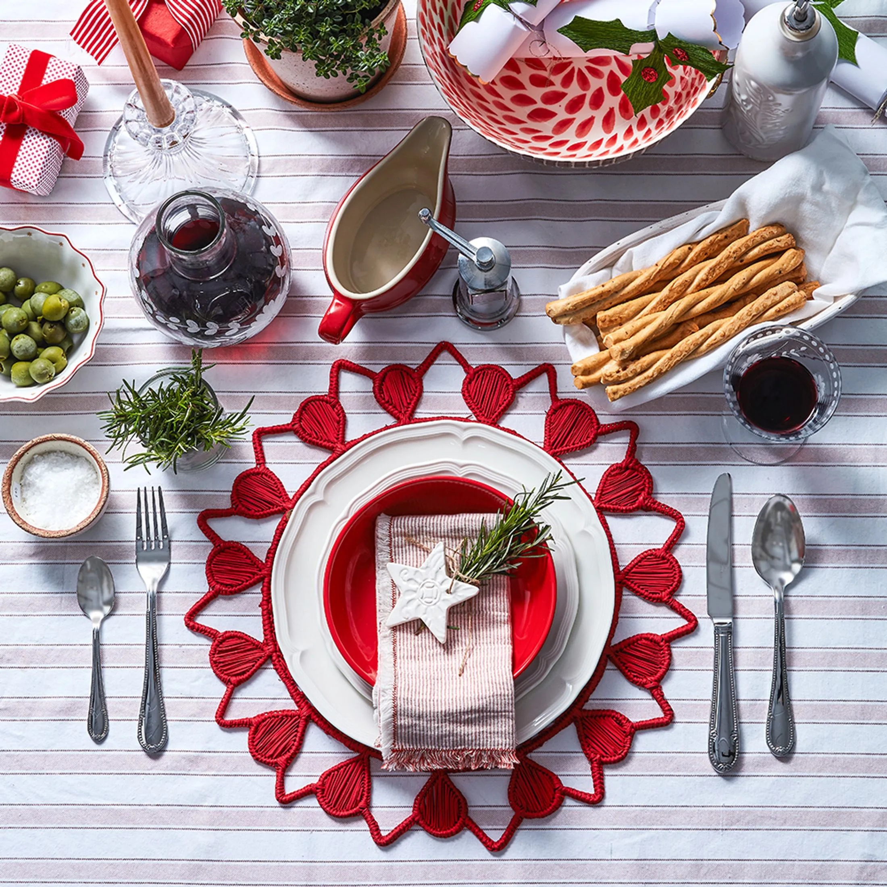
### For real, which is bigger: the silver knife or the striped cloth napkin at (449, 672)?
The silver knife.

### length the silver fork please
About 21.1 cm.

### I'm about to grab the white dinner plate at (390, 467). How wide is it?
About 26.5 cm.

### Does the red macrame placemat stretch wider than 23 cm? Reply YES or NO.
YES.

